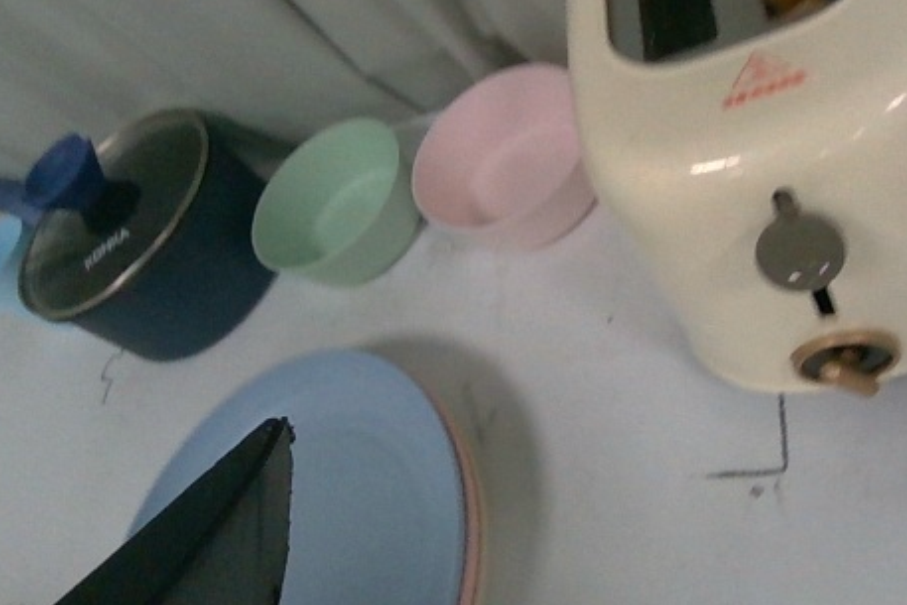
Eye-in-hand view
<question>fingertips—the toaster at [786, 98] distance (inches)?</question>
<answer>About 6.2 inches</answer>
